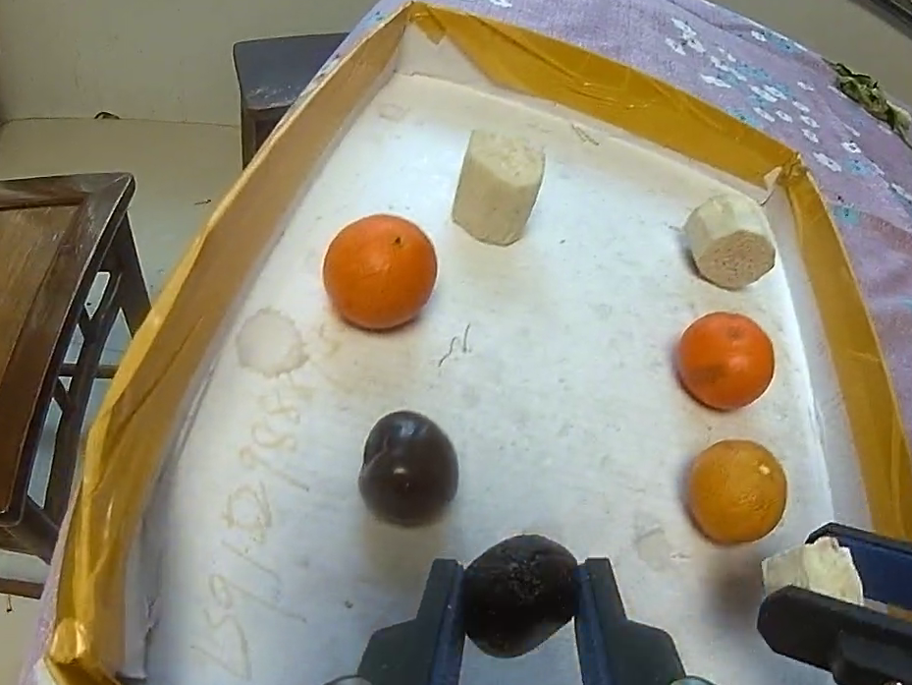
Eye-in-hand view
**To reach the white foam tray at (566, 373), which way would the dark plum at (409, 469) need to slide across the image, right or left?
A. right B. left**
A

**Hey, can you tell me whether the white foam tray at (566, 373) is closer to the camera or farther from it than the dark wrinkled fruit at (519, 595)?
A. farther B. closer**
A

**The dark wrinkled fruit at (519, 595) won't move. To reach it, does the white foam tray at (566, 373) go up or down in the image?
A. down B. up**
A

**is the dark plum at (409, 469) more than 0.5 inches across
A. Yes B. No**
A

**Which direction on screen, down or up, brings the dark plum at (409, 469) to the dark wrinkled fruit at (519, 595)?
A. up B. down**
B

